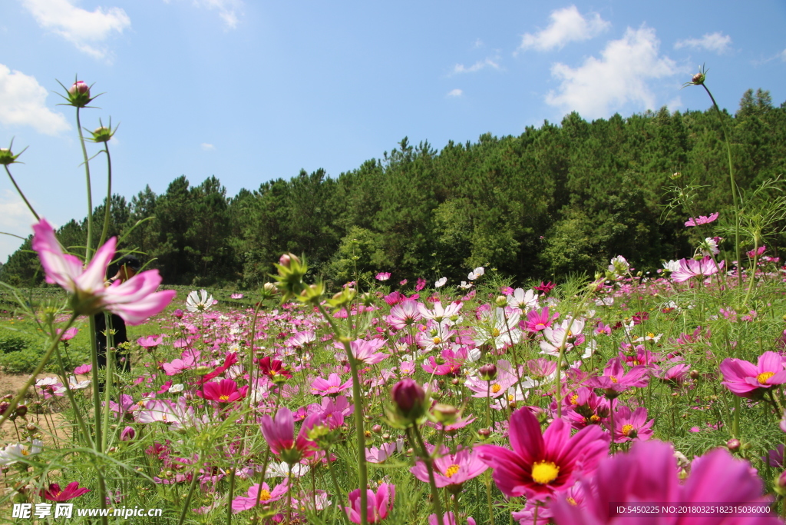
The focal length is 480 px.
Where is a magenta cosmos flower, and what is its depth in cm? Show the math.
Position in the image: (94, 277)
Edge pixels: (32, 245), (160, 310)
Span in pixels = √((160 − 32)² + (310 − 245)²) = 144 px
True span ≈ 7.0 cm
Depth = focal length × true span / span in pixels = 480 × 7.0 / 144 = 23.3 cm
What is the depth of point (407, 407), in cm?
23.4
